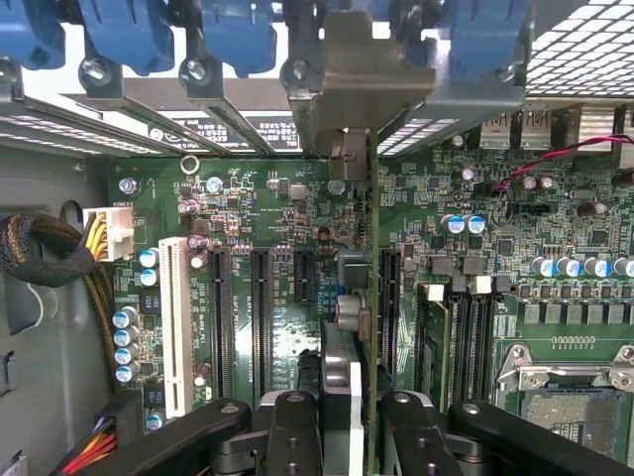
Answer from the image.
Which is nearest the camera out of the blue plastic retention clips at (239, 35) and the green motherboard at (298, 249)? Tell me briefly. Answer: That would be the blue plastic retention clips.
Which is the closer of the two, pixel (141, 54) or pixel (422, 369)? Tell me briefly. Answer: Pretty sure it's pixel (141, 54).
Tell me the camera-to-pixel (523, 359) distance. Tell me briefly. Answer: Looks like 196 mm.
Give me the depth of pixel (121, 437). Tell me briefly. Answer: 177 mm or so.
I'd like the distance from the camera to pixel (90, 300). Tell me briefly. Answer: 185 mm, roughly.
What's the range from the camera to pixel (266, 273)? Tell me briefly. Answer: Looks like 189 mm.
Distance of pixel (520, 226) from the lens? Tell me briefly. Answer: Looks like 189 mm.
